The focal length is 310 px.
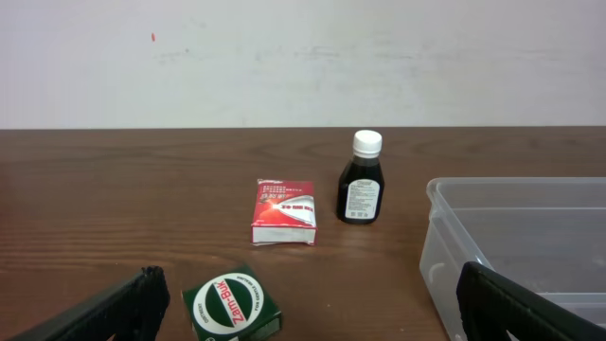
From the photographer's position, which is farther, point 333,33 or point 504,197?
point 333,33

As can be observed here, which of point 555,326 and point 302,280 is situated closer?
point 555,326

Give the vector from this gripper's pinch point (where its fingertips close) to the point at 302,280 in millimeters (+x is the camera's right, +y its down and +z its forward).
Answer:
(-2, 73, 205)

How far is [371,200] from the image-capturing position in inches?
13.98

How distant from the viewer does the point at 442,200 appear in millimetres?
249

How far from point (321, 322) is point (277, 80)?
425mm

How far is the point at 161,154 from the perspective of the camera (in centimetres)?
50.3

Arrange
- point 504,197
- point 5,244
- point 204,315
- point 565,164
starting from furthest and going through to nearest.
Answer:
point 565,164 → point 5,244 → point 504,197 → point 204,315

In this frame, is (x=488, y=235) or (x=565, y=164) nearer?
(x=488, y=235)

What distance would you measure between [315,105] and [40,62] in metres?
0.477

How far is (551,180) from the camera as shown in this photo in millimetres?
274

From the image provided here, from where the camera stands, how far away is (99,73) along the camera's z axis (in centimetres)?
53.0

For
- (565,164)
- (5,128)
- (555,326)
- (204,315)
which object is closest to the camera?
(555,326)

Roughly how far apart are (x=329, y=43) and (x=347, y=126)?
16.4 centimetres

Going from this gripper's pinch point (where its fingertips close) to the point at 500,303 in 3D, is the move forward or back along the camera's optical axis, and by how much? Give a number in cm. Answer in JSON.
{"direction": "back", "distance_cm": 2.7}

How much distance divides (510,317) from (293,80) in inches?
21.34

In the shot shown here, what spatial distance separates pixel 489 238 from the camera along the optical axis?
0.304 metres

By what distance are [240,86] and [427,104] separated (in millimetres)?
366

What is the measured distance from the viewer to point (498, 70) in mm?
590

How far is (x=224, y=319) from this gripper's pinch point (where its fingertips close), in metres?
0.170

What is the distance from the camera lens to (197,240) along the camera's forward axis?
342 millimetres

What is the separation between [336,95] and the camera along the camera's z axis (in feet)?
1.923

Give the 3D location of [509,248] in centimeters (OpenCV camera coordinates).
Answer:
(21.3, 8.1, 31.7)

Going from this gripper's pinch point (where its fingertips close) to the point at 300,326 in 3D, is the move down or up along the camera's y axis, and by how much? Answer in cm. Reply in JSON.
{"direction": "down", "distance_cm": 9.8}

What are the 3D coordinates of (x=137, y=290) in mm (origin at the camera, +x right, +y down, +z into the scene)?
(-43, 31, 78)

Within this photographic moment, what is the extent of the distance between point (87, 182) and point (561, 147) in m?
0.812

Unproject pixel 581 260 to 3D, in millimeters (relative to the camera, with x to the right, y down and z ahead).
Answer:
(292, 95, 321)
